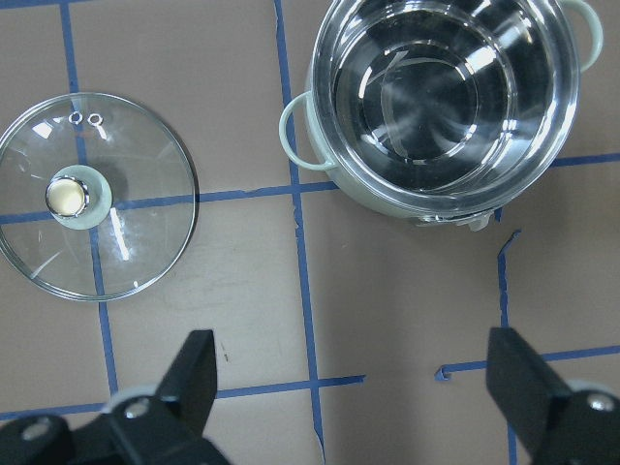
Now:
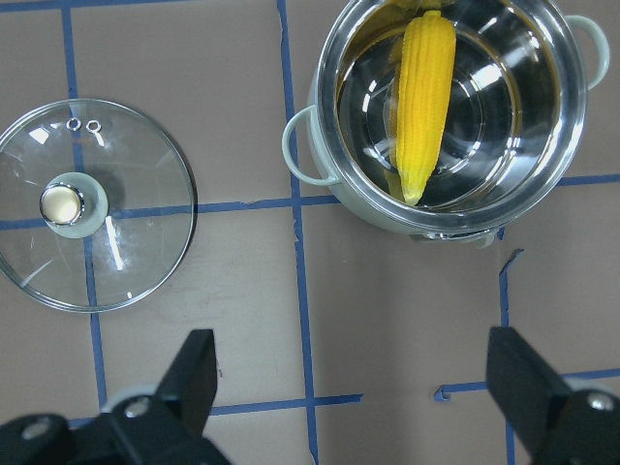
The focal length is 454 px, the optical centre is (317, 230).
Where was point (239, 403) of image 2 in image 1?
[245, 386]
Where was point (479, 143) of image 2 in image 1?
[475, 127]
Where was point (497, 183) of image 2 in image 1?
[493, 166]
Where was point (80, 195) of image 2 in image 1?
[85, 187]
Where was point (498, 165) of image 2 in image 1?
[494, 148]
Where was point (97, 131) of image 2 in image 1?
[99, 124]
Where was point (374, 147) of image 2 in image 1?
[371, 133]
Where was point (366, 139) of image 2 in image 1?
[363, 124]
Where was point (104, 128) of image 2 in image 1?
[105, 121]
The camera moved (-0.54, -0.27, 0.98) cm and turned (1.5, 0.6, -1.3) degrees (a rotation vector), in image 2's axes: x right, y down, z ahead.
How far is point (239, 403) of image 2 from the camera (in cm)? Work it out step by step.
In image 1: (245, 386)
Lens distortion: small
Without the rotation = (245, 386) rotated by (-1.5, -0.6, 1.3) degrees = (236, 398)
Disparity in y = 398 − 403 = -5 px, too small to triangulate
Estimated depth ≈ 53.0 cm
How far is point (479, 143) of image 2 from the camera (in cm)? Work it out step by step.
In image 1: (475, 127)
Lens distortion: small
Without the rotation = (475, 127) rotated by (-1.5, -0.6, 1.3) degrees = (471, 143)
Disparity in x = 471 − 479 = -8 px, too small to triangulate
Estimated depth ≈ 48.5 cm
